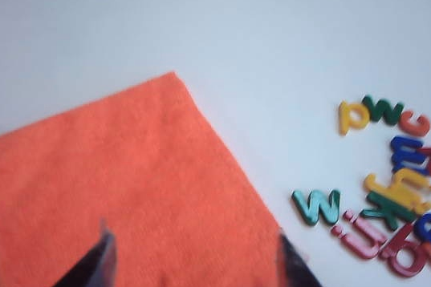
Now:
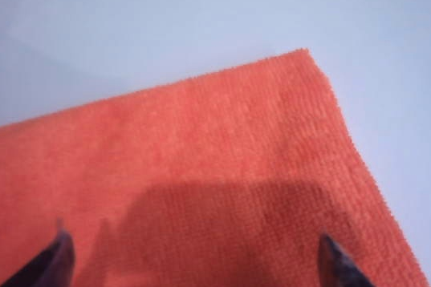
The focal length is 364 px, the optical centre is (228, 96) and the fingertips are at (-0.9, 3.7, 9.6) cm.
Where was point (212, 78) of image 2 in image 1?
[122, 94]
